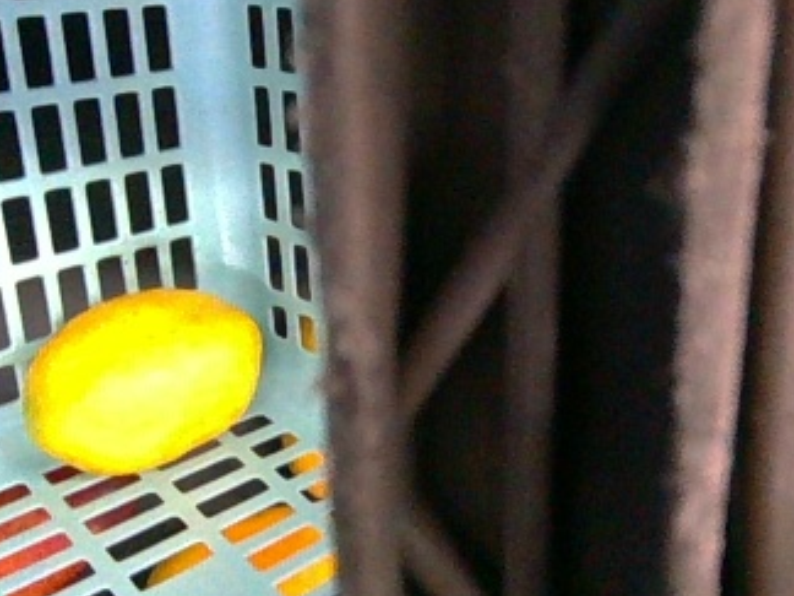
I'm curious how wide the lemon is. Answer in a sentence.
The span of the lemon from edge to edge is 79 mm.
